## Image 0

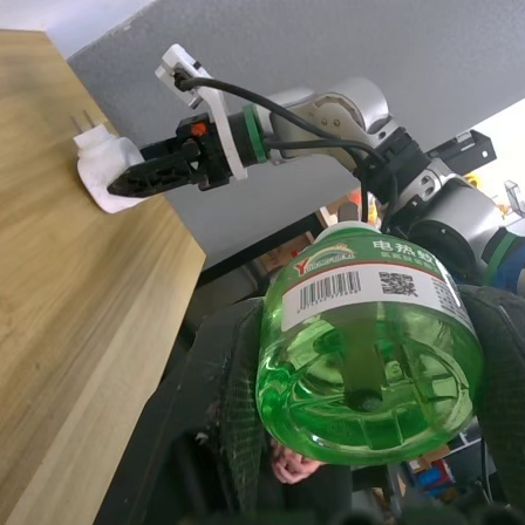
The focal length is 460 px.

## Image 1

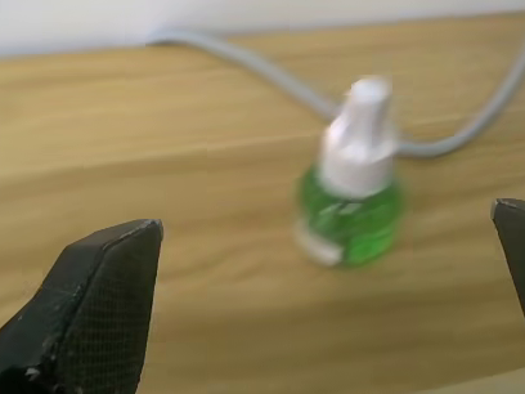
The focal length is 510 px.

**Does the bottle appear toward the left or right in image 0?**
Right.

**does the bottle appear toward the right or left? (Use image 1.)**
Right.

